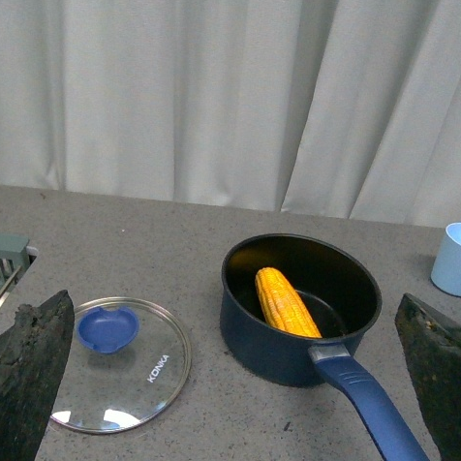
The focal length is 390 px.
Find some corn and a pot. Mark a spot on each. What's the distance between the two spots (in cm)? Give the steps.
Corn: pixel (284, 308), depth ≈ 41.7 cm
Pot: pixel (339, 291), depth ≈ 47.7 cm
Gap in the image plane ≈ 8.3 cm
Depth gap = 47.7 − 41.7 = 6.0 cm
Total distance = √(gap in the image plane² + depth gap²) = √(8.3² + 6.0²) = 10.2 cm
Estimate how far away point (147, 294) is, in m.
0.51
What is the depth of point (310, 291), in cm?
51.0
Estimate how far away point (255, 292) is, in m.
0.50
